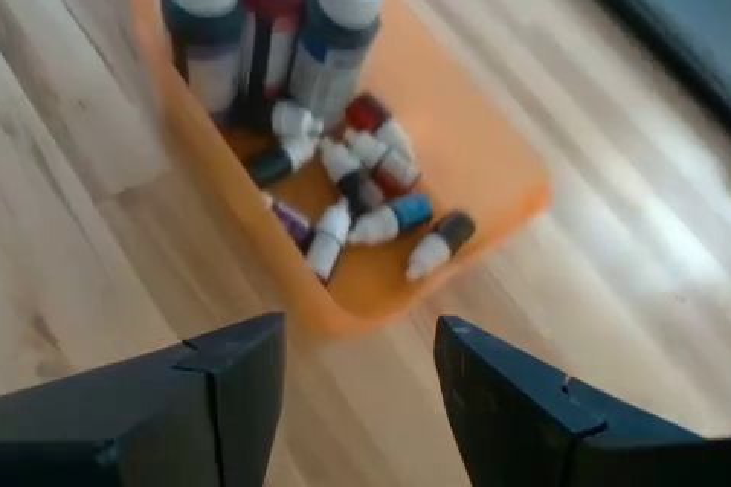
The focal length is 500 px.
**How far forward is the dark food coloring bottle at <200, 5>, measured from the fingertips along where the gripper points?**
12.4cm

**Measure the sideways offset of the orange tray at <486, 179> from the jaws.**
Right: 9.0cm

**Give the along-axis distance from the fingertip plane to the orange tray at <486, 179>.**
20.6cm

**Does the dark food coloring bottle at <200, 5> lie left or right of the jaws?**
Left

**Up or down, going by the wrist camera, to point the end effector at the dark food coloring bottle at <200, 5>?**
Up

